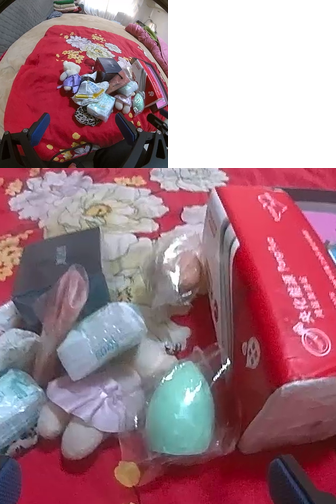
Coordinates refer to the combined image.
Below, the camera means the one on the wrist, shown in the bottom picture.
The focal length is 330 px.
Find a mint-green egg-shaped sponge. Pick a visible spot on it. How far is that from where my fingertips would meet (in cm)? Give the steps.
Where the fingertips would meet: pixel (150, 458), depth ≈ 12.9 cm
Mint-green egg-shaped sponge: pixel (181, 408), depth ≈ 18.3 cm
Forward = object depth - fingertip depth = 18.3 - 12.9 = 5.4 cm
Right of the fingertips ≈ 1.7 cm
Down from the fingertips ≈ -1.4 cm
Distance = sqrt(forward^2 + right^2 + down^2) = sqrt(5.4^2 + 1.7^2 + (-1.4)^2) = 5.8 cm
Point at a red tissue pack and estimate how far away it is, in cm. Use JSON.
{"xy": [282, 327], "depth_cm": 15.1}
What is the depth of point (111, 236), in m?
0.336
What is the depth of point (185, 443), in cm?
17.8
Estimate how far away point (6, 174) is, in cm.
48.5
